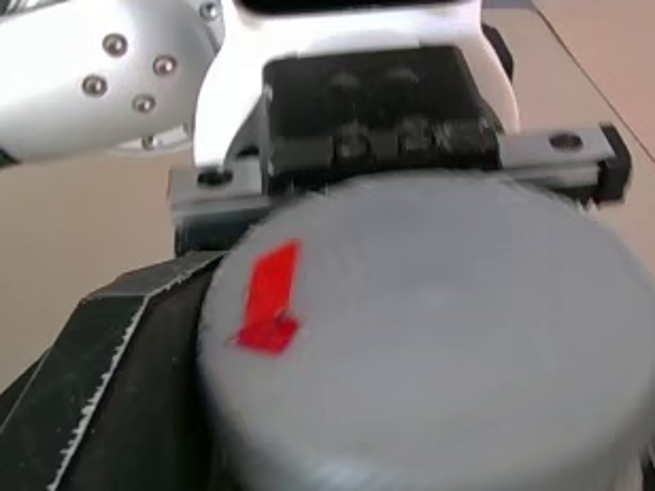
Judging from the image, how far is the lid located at (422,334) from the surface at (468,49), in inches? Return JSON.
Answer: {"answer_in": 3.3}
Please compute the straight-line distance between the surface at (258,324) and the surface at (237,256). Use inches. Return JSON.
Answer: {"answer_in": 0.5}
Which of the surface at (320,428) and the surface at (237,256) is at the greater distance from the camera? Return JSON.
Answer: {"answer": "surface at (237,256)"}
i need the depth for the surface at (626,271)
Use inches. Return JSON.
Answer: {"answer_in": 3.5}
What is the distance between the camera and the lid located at (422,334), in inches? Return JSON.
Answer: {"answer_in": 3.2}
The surface at (258,324) and the surface at (468,49): which of them is farther from the lens? Return JSON.
Answer: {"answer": "surface at (468,49)"}
Could you work out the distance between the surface at (551,211) and the surface at (626,271), in inches? Return JSON.
Answer: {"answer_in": 0.5}
Depth estimate for the surface at (485,288), please. Use inches. Return JSON.
Answer: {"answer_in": 3.4}
